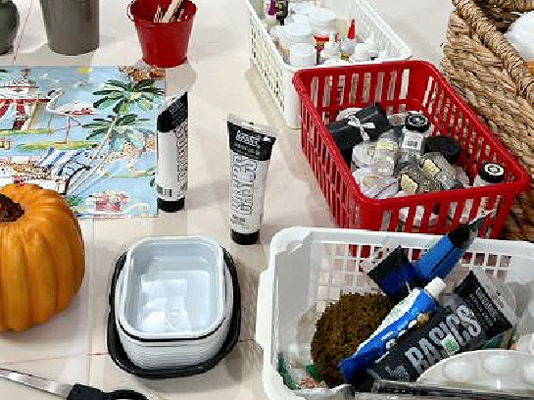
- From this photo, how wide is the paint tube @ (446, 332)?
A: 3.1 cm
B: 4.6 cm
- B: 4.6 cm
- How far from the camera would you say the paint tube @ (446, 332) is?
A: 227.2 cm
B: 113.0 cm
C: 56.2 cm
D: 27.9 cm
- B: 113.0 cm
